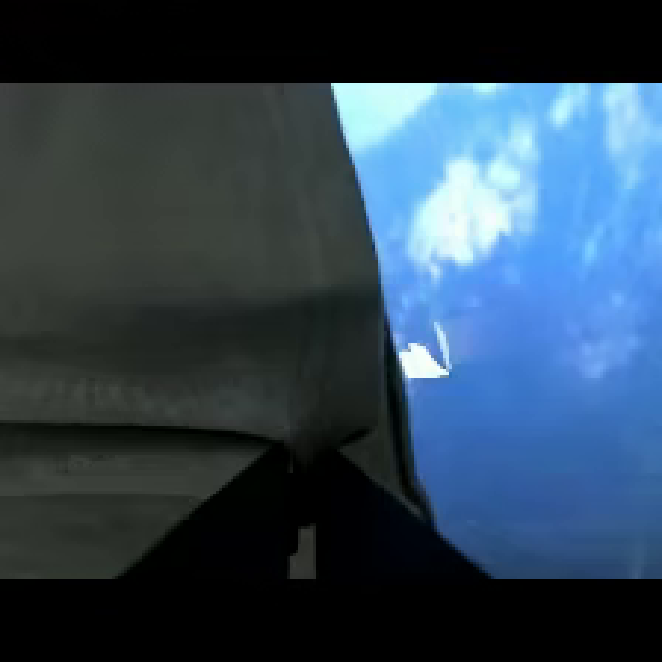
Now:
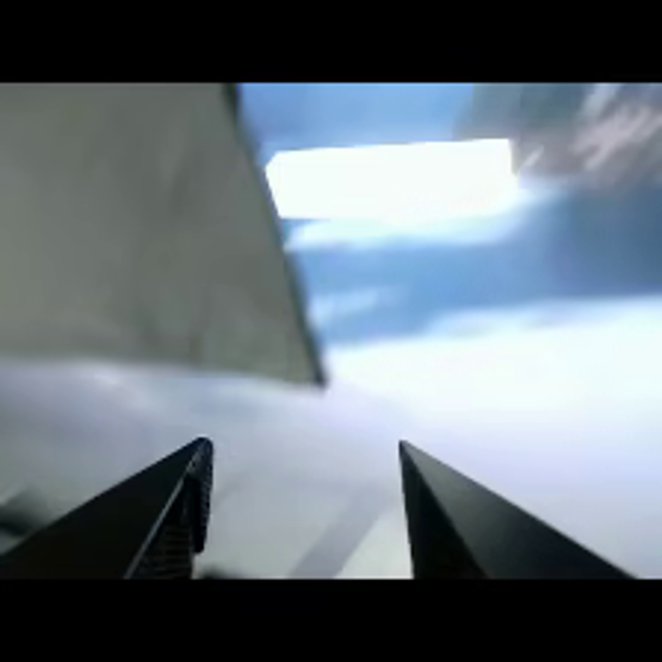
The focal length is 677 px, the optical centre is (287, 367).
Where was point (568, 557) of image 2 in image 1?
on the gripper
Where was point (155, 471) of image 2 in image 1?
on the gripper
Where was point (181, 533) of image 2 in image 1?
on the gripper
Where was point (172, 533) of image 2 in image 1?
on the gripper
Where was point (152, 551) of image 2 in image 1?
on the gripper
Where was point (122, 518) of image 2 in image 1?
on the gripper
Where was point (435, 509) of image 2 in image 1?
on the gripper
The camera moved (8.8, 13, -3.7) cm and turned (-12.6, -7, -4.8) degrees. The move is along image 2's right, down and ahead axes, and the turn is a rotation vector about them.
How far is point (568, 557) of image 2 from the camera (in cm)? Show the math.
Match in image 1: it moves with the camera, so can't triangulate
Estimated depth ≈ 10.6 cm
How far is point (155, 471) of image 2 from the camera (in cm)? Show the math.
Match in image 1: it moves with the camera, so can't triangulate
Estimated depth ≈ 13.9 cm
